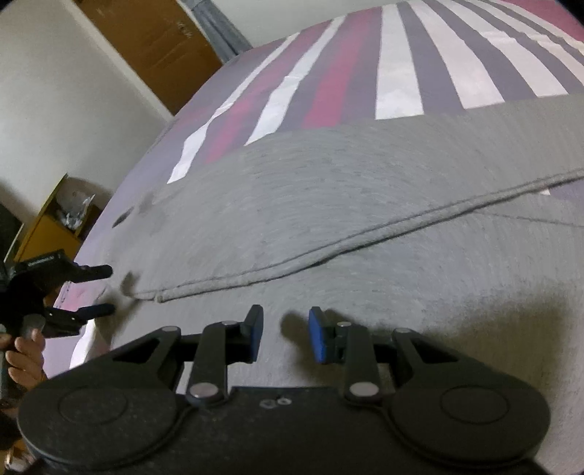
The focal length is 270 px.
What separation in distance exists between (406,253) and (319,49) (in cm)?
61.9

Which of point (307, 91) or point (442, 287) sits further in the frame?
point (307, 91)

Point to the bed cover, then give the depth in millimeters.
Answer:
(398, 73), 310 millimeters

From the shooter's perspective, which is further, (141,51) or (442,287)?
(141,51)

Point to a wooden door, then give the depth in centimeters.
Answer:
[157, 48], 158.3 centimeters

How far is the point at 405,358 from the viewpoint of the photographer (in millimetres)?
69

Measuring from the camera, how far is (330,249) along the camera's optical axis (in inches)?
7.68

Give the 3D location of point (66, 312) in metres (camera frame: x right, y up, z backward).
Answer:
(-0.294, -0.088, -0.262)

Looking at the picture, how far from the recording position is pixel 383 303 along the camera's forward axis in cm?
15.6

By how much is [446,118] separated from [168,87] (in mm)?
2497

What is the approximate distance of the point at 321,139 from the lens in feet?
0.940

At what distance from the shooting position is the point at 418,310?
0.470 ft

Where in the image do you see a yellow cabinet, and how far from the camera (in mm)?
(55, 227), 1154 mm

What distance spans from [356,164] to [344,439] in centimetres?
22.9

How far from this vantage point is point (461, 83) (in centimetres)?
23.8

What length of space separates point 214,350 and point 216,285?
16.4cm

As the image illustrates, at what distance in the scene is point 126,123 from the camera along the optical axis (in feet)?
6.192

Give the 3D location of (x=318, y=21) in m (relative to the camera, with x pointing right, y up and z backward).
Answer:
(0.204, 1.435, -1.269)

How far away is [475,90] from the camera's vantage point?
0.221 m

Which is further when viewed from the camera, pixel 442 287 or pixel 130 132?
pixel 130 132
